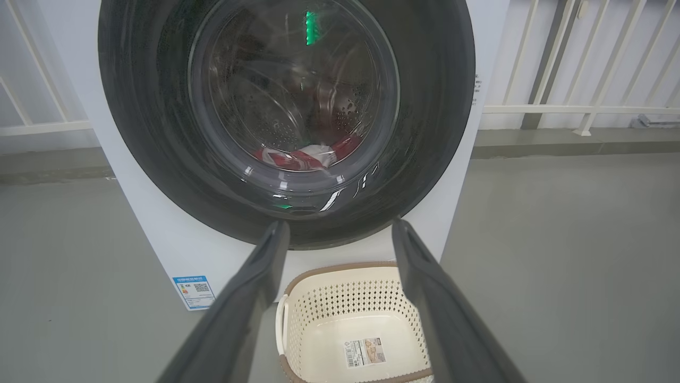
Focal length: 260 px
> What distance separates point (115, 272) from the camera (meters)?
~0.741 m.
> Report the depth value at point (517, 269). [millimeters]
~723 mm.
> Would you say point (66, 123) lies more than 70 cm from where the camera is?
Yes.
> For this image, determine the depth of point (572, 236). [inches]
~32.5 in.
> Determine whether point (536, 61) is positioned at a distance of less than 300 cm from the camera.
Yes.
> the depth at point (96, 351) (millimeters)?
~547 mm.
